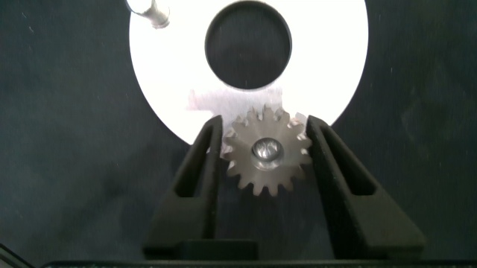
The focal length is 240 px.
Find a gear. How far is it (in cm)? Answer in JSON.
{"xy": [269, 142], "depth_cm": 11.2}
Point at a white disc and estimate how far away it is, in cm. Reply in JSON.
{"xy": [189, 96], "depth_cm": 14.6}
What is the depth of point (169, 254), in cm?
6.4
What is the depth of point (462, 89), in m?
0.15
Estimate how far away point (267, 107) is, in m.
0.11
